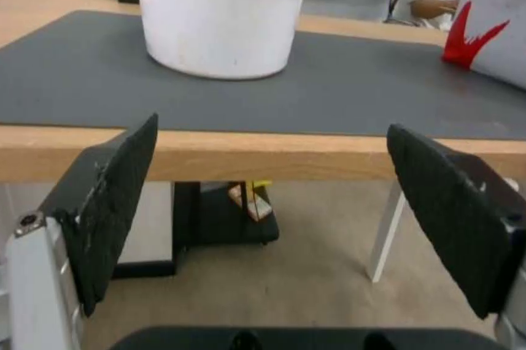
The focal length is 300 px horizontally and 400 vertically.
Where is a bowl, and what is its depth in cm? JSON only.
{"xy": [218, 13], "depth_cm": 31.1}
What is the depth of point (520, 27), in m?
0.429
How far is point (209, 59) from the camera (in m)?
0.334
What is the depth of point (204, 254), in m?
1.228
